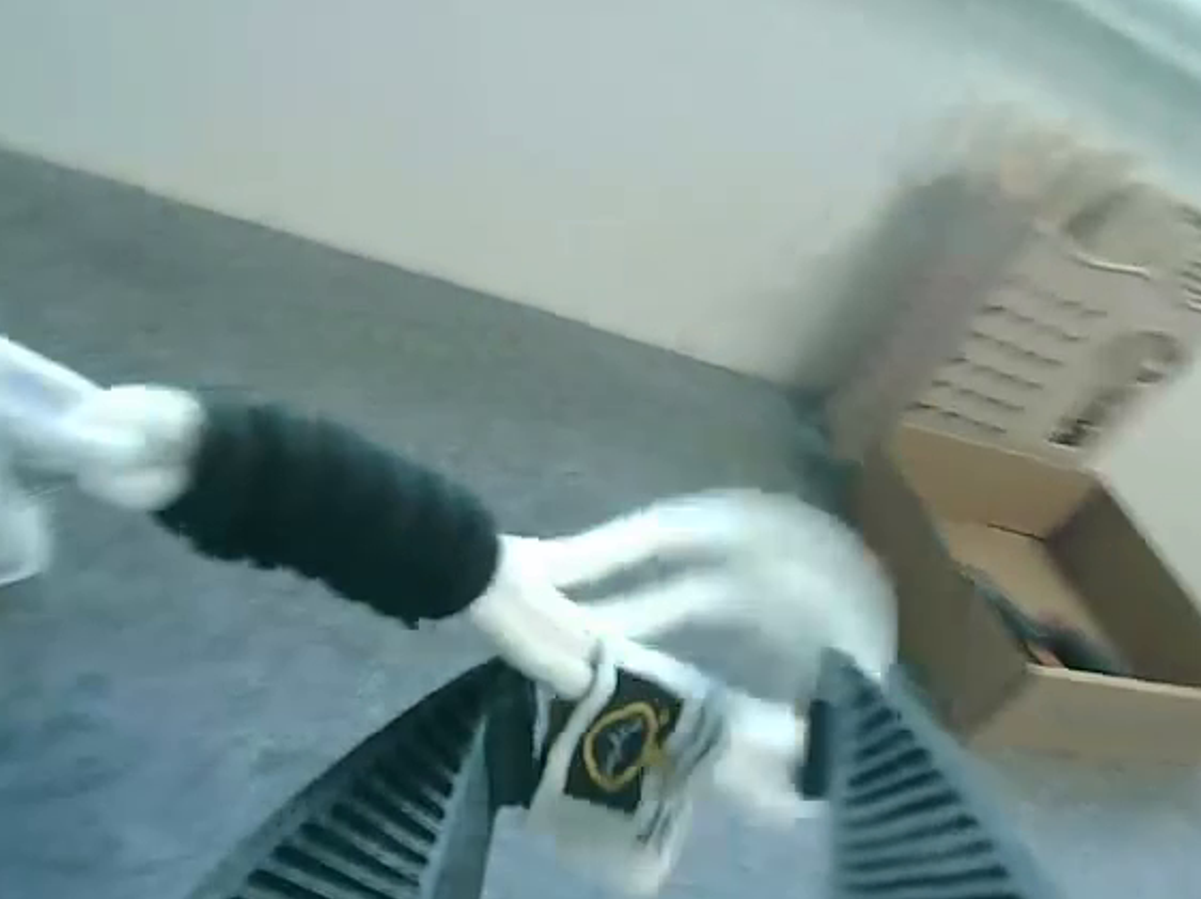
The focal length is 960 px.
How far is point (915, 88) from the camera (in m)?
0.505
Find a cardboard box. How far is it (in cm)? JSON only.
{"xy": [1056, 712], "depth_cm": 42.2}
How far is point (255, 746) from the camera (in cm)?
26.8
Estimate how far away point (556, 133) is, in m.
0.486
